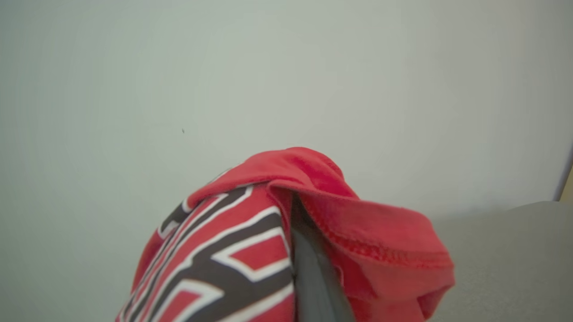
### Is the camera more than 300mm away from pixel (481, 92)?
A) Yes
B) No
A

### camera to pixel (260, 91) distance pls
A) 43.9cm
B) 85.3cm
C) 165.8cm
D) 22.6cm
A

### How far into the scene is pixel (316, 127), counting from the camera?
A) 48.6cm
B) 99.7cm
A

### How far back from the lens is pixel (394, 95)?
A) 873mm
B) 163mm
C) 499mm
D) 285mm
C

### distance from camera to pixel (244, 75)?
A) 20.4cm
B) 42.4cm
B

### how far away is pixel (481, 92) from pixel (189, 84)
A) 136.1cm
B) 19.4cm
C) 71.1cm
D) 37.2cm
C

